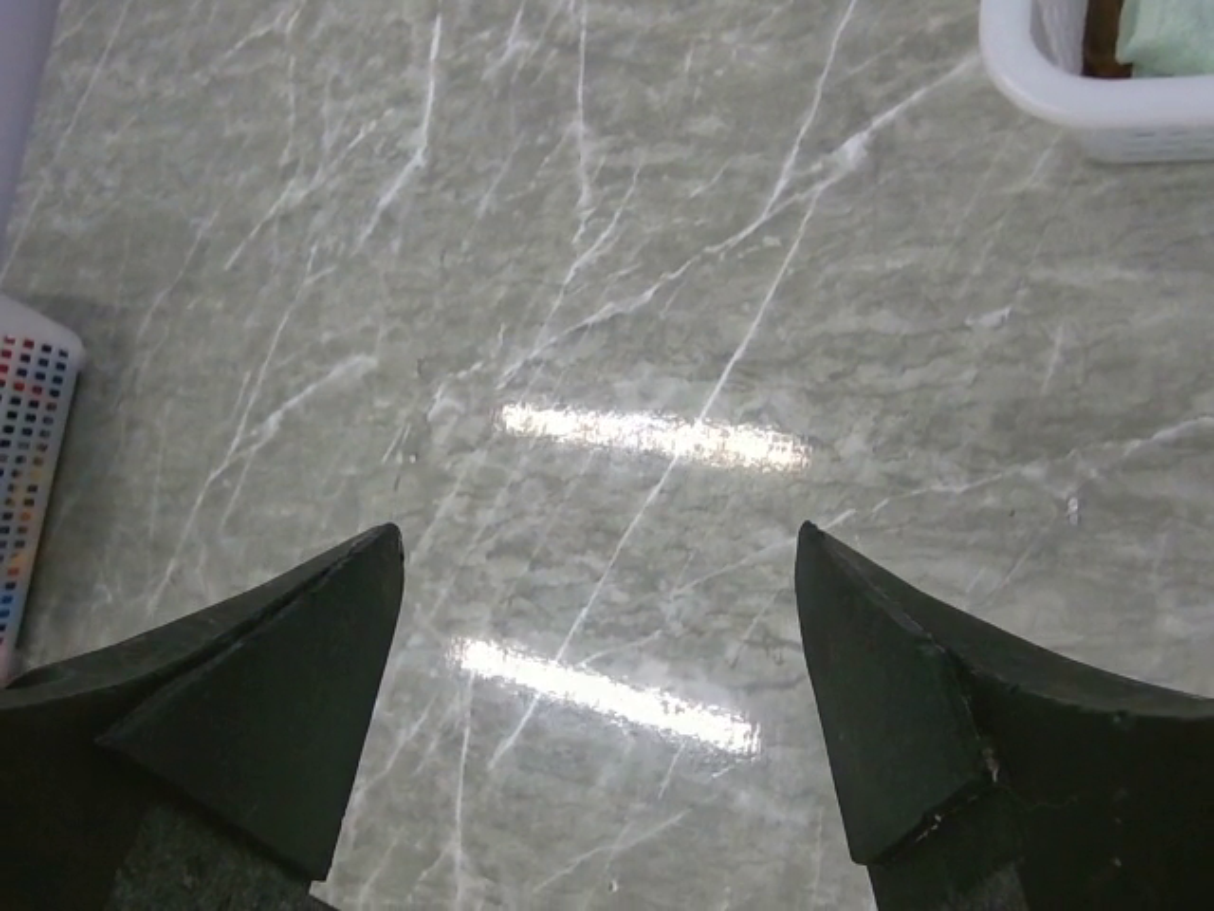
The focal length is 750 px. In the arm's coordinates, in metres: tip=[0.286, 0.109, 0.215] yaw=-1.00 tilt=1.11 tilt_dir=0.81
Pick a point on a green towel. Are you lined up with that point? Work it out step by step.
Green towel: pixel (1165, 38)
Going straight down, the gripper lands at: (812, 568)
Error right in the image ≈ 0.141 m
Error up in the image ≈ 0.179 m
Image right, in the arm's axes = (cos(yaw), sin(yaw)) = (cos(-1.00), sin(-1.00)) = (0.540, -0.841)
Image up, in the arm's axes = (-sin(yaw), cos(yaw)) = (0.841, 0.540)
Move = error right × image right + error up × image up = 0.141 × (0.540, -0.841) + 0.179 × (0.841, 0.540) = (0.227, -0.022) m
New position = tip + move = (0.286, 0.109) + (0.227, -0.022) = (0.513, 0.087) m
Distance to move = √(0.227² + (-0.022)²) = 0.228 m
Lined up (within 0.02 m)? 0.228 ≥ 0.02, so no
